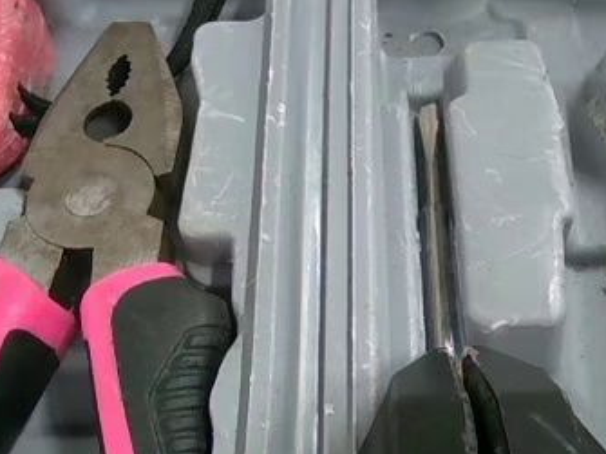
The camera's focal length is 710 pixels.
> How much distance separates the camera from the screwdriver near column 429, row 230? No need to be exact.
Approximately 5 in
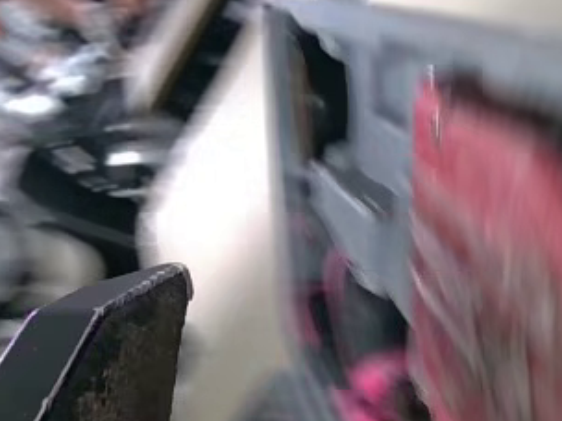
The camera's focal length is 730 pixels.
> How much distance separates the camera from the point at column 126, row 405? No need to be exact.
Approximately 3 in
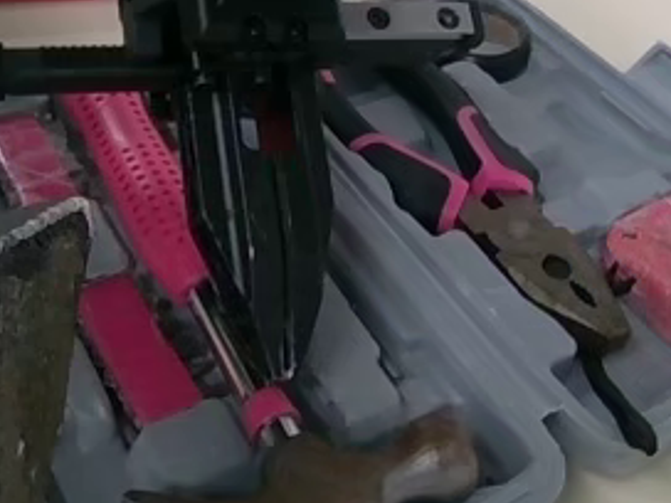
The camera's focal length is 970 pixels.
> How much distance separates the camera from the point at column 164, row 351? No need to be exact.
Approximately 9 in
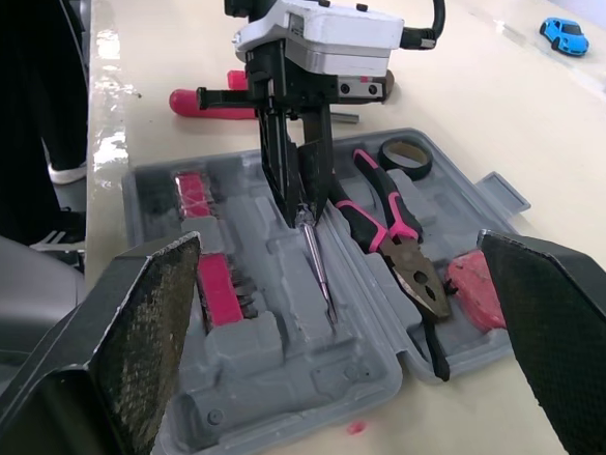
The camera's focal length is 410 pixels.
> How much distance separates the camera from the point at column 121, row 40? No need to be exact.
Approximately 18 in
